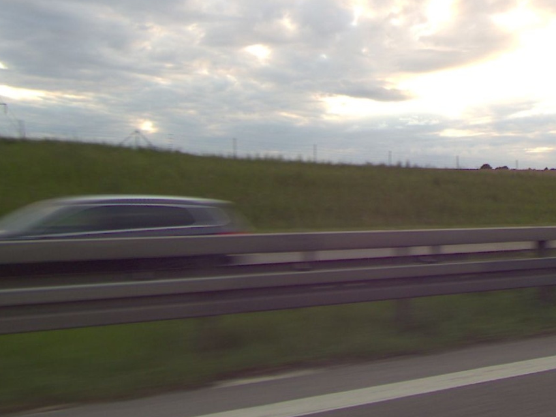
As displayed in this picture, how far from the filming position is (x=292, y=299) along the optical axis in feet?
19.3

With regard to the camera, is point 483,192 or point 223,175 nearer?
point 223,175

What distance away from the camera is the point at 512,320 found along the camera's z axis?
22.0 feet

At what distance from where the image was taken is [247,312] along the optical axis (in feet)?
18.6

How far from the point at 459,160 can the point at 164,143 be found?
18230mm

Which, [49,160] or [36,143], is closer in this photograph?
[49,160]

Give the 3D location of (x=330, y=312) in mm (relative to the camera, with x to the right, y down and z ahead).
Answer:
(561, 1045, 6758)

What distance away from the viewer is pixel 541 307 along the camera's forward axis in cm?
706

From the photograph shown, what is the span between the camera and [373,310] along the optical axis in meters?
7.12

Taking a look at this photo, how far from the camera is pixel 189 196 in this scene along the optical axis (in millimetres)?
25783

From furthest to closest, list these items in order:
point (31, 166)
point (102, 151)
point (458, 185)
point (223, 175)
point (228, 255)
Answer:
point (458, 185) → point (102, 151) → point (223, 175) → point (31, 166) → point (228, 255)

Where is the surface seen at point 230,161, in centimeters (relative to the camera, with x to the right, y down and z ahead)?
(-225, -229, 3372)

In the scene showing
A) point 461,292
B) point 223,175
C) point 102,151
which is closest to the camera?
point 461,292

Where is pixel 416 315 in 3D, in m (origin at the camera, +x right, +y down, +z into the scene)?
(1.44, 1.08, 6.62)

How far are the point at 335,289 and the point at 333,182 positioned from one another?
24844mm

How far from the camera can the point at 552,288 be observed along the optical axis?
747 centimetres

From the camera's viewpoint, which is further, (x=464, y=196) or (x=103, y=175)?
(x=464, y=196)

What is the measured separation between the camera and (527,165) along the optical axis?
1659 inches

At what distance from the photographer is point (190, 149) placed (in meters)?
33.9

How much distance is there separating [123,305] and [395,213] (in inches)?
278

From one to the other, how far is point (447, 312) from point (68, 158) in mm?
23090

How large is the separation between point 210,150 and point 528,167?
70.9 ft

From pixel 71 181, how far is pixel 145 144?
7955 mm
